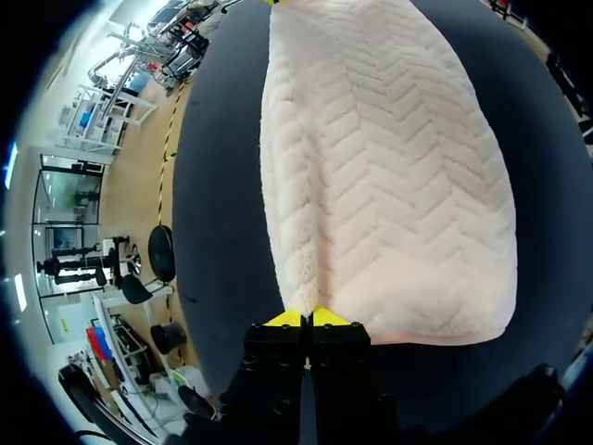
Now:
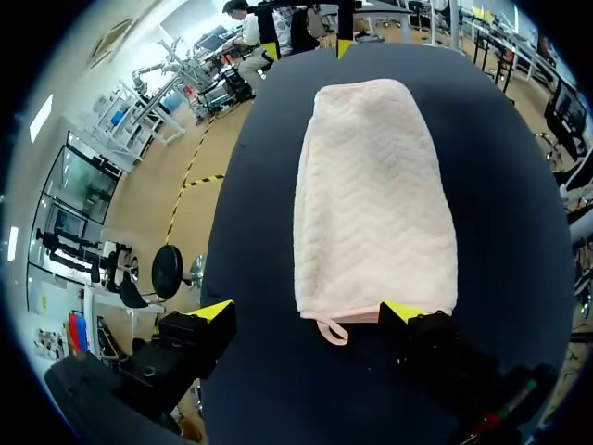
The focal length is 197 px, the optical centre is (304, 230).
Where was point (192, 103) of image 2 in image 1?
[158, 77]
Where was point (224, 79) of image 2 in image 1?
[186, 44]
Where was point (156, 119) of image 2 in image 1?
[125, 104]
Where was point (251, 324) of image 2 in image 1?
[238, 334]
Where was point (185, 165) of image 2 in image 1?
[163, 139]
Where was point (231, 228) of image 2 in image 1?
[190, 212]
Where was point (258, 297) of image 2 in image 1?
[238, 302]
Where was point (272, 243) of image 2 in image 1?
[241, 226]
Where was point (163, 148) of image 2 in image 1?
[138, 129]
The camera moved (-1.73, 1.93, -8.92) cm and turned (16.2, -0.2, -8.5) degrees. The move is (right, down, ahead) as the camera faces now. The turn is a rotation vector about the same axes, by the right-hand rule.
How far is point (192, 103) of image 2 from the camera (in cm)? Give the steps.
Same point in image 1: (158, 77)
Lens distortion: too large to triangulate
Depth by eye ≈ 219.3 cm
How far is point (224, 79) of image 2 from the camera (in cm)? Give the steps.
Same point in image 1: (186, 44)
Lens distortion: too large to triangulate
Depth by eye ≈ 163.3 cm
